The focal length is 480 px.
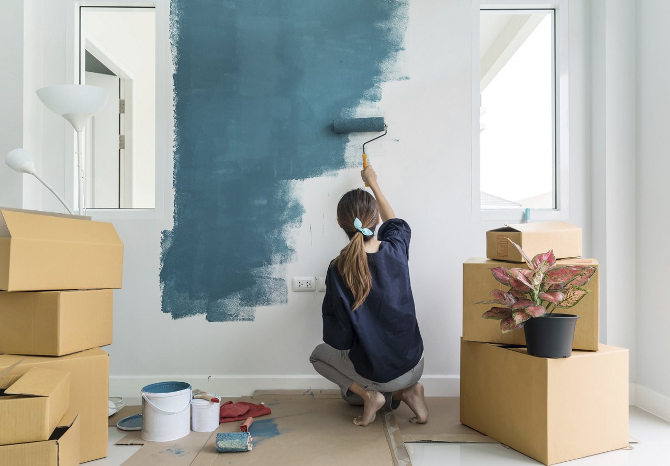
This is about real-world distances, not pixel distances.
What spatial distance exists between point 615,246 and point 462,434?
127 cm

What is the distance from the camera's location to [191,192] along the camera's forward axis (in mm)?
2617

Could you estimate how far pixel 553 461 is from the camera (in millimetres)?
1745

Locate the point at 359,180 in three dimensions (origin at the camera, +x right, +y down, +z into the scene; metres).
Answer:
(0.13, -0.29, 2.61)

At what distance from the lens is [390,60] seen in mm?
2604

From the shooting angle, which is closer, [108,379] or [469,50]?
[108,379]

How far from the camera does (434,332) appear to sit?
261cm

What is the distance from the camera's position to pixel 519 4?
2658mm

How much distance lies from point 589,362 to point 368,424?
0.96 m

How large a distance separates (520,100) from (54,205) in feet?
8.80

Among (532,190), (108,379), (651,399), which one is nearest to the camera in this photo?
(108,379)

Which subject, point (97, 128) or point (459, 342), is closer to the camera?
point (459, 342)

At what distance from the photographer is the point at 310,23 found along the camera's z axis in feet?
8.58

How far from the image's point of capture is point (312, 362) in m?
2.34

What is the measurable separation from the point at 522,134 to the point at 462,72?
1.68ft

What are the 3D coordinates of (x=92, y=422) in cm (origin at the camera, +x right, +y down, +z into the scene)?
(-90, 70, 178)

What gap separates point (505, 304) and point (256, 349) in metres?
1.40

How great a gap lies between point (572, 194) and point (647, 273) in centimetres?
54

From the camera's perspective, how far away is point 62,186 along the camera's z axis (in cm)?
263

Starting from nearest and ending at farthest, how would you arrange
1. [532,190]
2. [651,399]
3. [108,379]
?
1. [108,379]
2. [651,399]
3. [532,190]

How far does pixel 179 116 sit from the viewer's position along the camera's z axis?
8.60ft

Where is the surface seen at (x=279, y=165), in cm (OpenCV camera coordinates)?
(-30, -37, 261)
